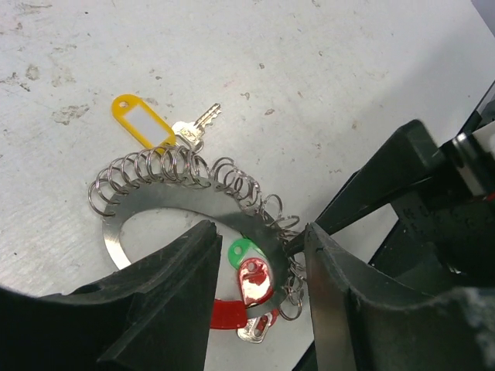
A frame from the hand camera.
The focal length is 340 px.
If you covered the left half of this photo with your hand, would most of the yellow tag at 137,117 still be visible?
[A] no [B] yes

[A] no

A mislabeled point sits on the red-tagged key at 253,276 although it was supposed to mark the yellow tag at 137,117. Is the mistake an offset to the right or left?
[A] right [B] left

[A] right

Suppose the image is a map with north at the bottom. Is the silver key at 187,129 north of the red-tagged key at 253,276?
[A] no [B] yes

[A] no

